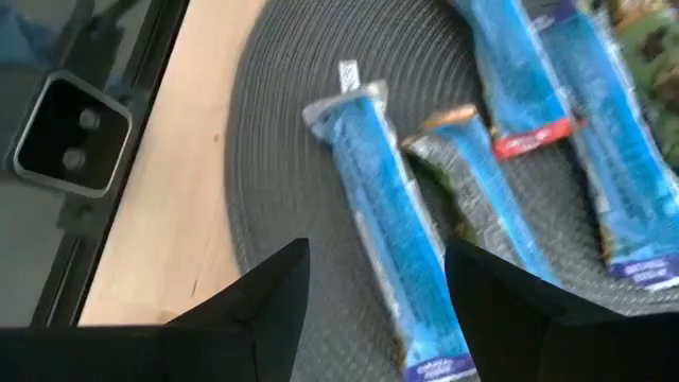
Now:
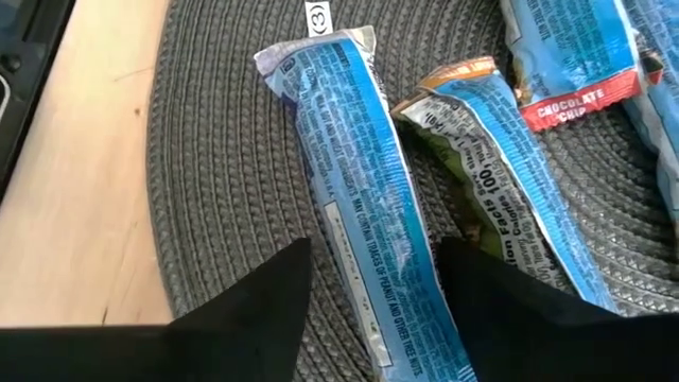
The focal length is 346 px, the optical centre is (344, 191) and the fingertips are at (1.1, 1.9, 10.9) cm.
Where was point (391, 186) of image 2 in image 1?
[399, 199]
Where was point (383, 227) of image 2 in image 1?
[395, 226]
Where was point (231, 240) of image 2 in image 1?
[287, 235]
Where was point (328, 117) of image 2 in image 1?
[353, 154]
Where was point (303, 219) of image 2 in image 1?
[339, 221]
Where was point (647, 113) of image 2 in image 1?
[580, 146]
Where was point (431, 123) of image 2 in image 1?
[429, 154]
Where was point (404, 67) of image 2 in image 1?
[411, 111]
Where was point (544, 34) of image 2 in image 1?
[508, 92]
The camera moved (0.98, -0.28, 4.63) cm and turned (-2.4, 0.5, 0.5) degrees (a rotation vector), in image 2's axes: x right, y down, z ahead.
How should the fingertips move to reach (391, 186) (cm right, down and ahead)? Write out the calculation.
Same point in image 1: (399, 199)
Lens distortion: small
Without the rotation = (399, 199) rotated by (2.4, -0.5, -0.5) degrees = (396, 184)
Parallax in x = 396 - 391 = 5 px, too small to triangulate
Estimated depth ≈ 9.4 cm
Right of the camera = (x - centre x) * depth / focal length = (391 - 344) * 9.4 / 346 = 1.3 cm
Down from the camera = (y - centre y) * depth / focal length = (186 - 191) * 9.4 / 346 = -0.1 cm
From the fingertips = (right, down, depth) - fingertips = (1.3, -0.1, 9.4) - (1.1, 1.9, 10.9) = (0.2, -2.0, -1.5) cm
Between the fingers? no
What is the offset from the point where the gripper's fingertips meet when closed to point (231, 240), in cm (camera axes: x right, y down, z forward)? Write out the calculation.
Same point in image 1: (287, 235)
Lens distortion: small
Without the rotation = (287, 235) rotated by (2.4, -0.5, -0.5) degrees = (284, 221)
Parallax in x = 284 - 231 = 53 px
Pixels from centre = 284 - 344 = -60 px
Depth = (focal length * move right - pixels from centre * move ahead) / parallax = (346 * 0.98 - (-60) * 4.63) / 53 = (339.08 - (-277.8)) / 53 = 616.88 / 53 = 11.6 cm
Right of the camera = (x - centre x) * depth / focal length = (231 - 344) * 11.6 / 346 = -3.8 cm
Down from the camera = (y - centre y) * depth / focal length = (240 - 191) * 11.6 / 346 = 1.6 cm
From the fingertips = (right, down, depth) - fingertips = (-3.8, 1.6, 11.6) - (1.1, 1.9, 10.9) = (-4.9, -0.3, 0.7) cm
Between the fingers? maybe
